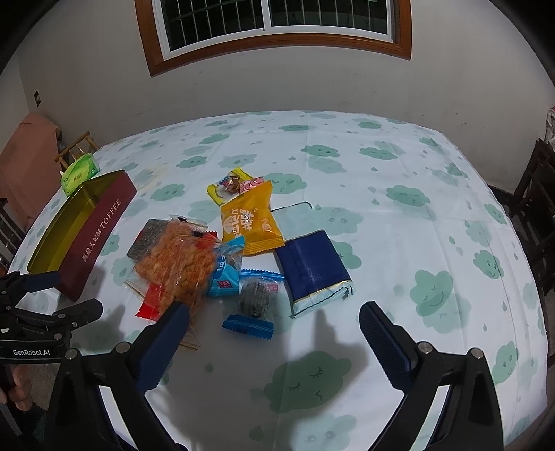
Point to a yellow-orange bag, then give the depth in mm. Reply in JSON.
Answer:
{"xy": [250, 219], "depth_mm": 209}

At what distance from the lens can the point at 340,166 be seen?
311 millimetres

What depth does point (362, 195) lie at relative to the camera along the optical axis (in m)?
0.262

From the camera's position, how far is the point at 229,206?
24.1 cm

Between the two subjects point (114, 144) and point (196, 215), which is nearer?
point (196, 215)

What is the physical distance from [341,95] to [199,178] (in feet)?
3.421

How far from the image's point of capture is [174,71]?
2.943 feet

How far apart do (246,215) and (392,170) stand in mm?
256

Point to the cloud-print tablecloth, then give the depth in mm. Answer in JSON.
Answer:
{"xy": [399, 167], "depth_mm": 303}

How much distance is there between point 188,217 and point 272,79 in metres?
1.078

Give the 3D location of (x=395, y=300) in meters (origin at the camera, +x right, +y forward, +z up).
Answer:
(0.114, 0.170, -0.057)

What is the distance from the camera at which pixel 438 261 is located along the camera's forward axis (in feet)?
0.616

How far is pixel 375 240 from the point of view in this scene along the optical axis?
21.6 cm

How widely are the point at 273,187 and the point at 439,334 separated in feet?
0.880

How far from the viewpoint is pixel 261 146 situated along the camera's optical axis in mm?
372

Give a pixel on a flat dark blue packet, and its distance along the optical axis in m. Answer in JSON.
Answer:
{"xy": [312, 265], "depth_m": 0.188}

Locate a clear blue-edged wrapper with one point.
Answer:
(255,297)

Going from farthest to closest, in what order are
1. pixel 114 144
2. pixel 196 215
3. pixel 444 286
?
pixel 114 144 > pixel 196 215 > pixel 444 286

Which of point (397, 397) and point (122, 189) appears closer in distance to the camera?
point (397, 397)

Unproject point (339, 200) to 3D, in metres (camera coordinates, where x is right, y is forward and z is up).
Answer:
(0.085, 0.260, 0.051)

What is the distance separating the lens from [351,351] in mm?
149
